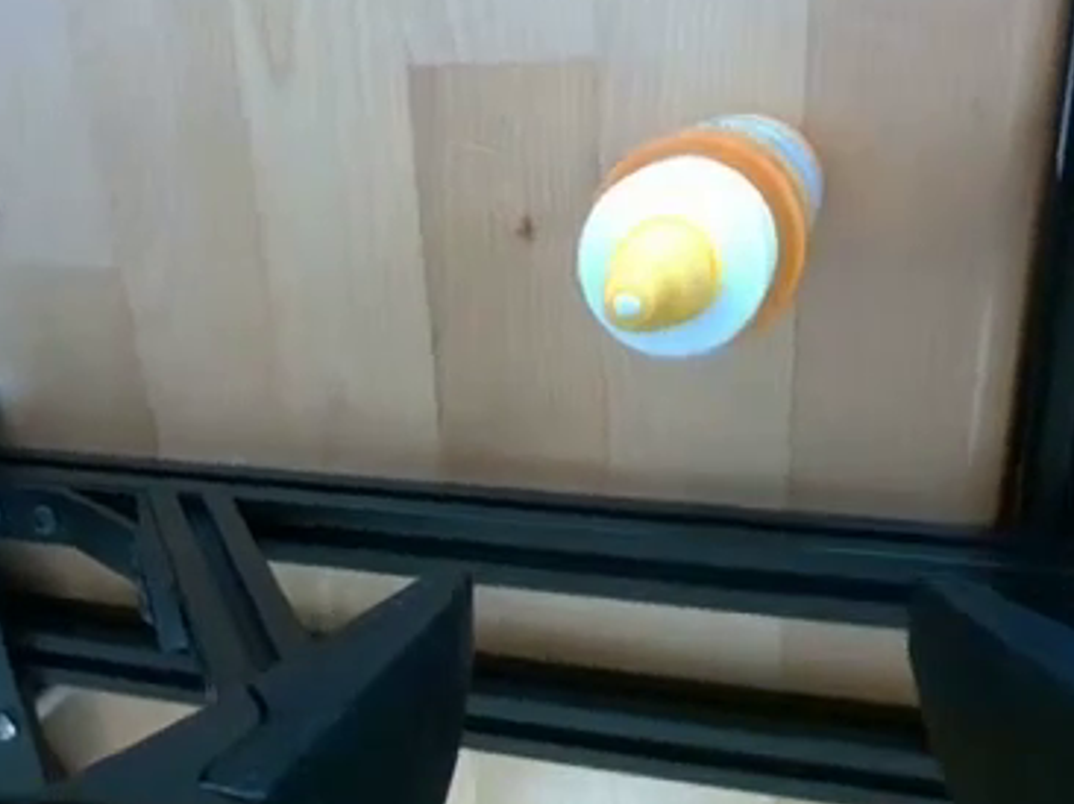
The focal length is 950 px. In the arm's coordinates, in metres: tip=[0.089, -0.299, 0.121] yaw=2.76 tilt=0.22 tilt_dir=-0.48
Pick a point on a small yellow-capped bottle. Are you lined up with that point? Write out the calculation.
Small yellow-capped bottle: at (691, 233)
Going straight down, the gripper lands at: (761, 352)
Error right in the picture ≈ -0.005 m
Error up in the picture ≈ 0.039 m
Picture right, in the arm's axes = (cos(yaw), sin(yaw)) = (cos(2.76), sin(2.76)) = (-0.928, 0.372)
Picture up, in the arm's axes = (-sin(yaw), cos(yaw)) = (-0.372, -0.928)
Move = error right × picture right + error up × picture up = -0.005 × (-0.928, 0.372) + 0.039 × (-0.372, -0.928) = (-0.010, -0.038) m
New position = tip + move = (0.089, -0.299) + (-0.010, -0.038) = (0.079, -0.337) m
Length of the move = √((-0.010)² + (-0.038)²) = 0.039 m
Lined up (within 0.02 m)? 0.039 ≥ 0.02, so no
